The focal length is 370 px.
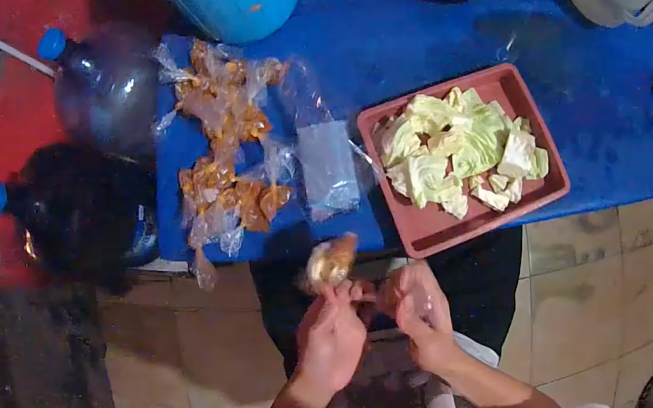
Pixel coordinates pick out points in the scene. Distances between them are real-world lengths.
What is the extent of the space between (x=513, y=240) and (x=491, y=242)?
0.144 feet

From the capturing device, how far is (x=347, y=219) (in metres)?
0.48

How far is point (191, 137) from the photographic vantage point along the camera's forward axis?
51.8cm

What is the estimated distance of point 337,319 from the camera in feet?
1.21

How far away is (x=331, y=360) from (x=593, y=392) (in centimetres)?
129.8

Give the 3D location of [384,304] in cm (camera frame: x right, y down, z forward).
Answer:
(5.7, 10.0, 35.0)

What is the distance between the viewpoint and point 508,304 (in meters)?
0.59

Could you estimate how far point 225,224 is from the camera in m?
0.50

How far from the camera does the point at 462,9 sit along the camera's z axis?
1.680 ft

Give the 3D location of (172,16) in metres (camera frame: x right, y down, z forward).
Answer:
(-0.293, -0.349, 0.582)

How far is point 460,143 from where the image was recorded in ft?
1.48

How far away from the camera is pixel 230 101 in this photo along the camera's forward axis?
0.49m

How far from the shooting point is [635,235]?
903 millimetres

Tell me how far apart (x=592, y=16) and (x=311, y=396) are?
0.71 m

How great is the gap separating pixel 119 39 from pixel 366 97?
562mm

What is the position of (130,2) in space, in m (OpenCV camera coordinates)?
(-0.418, -0.419, 0.609)

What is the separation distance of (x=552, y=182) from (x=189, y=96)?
1.790ft
